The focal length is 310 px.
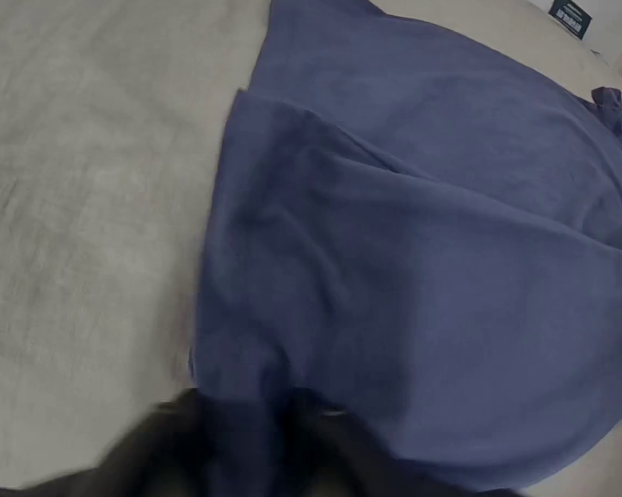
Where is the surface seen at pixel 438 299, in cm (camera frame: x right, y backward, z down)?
(5.9, -13.5, 2.2)

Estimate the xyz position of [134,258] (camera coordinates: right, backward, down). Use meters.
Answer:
(-0.075, -0.117, 0.004)

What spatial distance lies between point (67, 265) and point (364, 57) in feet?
0.73

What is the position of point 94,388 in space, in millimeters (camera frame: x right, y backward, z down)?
(-84, -94, 57)

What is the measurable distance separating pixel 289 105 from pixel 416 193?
0.08 meters

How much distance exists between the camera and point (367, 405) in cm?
11.5

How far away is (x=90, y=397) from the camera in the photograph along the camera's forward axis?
9.2 centimetres

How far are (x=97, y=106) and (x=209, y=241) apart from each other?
0.404 ft

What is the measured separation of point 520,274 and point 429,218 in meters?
0.06

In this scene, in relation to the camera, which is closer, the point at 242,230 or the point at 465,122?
the point at 242,230

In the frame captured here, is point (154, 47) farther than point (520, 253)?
Yes

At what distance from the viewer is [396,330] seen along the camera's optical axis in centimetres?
12.7

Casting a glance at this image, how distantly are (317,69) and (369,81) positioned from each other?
0.110 ft

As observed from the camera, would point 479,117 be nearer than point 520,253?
No

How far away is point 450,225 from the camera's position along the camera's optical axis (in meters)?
0.15

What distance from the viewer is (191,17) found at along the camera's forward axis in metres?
0.20

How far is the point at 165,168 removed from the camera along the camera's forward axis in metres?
0.14

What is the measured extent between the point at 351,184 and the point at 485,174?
0.09 m

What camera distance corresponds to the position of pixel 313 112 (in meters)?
0.15

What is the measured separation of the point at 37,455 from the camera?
74 millimetres

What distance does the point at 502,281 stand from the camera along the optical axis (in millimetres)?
145
